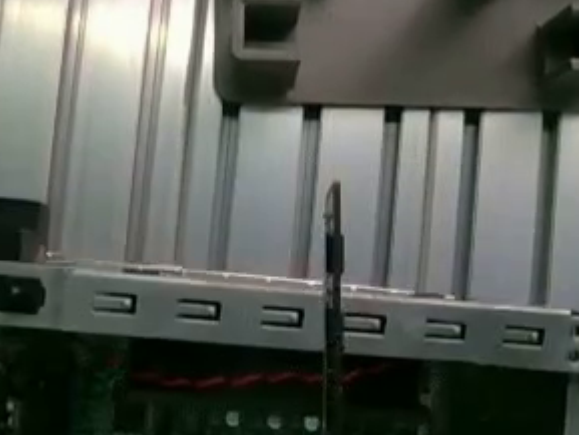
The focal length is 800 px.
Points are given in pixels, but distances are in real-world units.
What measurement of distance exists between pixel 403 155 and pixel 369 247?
4.8 cm

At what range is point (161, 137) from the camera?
38.2cm

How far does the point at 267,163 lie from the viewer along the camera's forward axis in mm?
385

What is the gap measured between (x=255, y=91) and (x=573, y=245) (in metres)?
0.17

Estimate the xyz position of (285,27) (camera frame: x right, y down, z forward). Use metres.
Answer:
(-0.002, -0.088, 0.371)

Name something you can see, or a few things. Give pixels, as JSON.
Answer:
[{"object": "memory stick", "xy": [333, 327]}]

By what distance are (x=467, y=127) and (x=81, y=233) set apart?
0.20 m

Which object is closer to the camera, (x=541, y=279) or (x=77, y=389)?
(x=77, y=389)

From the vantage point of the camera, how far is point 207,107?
38.5cm

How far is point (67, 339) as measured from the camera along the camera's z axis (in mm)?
354

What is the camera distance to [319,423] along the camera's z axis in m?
0.36

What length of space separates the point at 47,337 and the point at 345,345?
0.18 metres

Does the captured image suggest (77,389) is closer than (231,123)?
Yes

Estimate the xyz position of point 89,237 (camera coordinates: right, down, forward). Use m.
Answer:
(-0.095, 0.010, 0.375)

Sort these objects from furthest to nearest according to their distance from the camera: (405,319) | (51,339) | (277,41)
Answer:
(277,41) > (51,339) > (405,319)

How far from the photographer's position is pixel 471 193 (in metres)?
0.39

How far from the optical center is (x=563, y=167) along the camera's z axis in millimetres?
395

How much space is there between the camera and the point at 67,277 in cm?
20.7
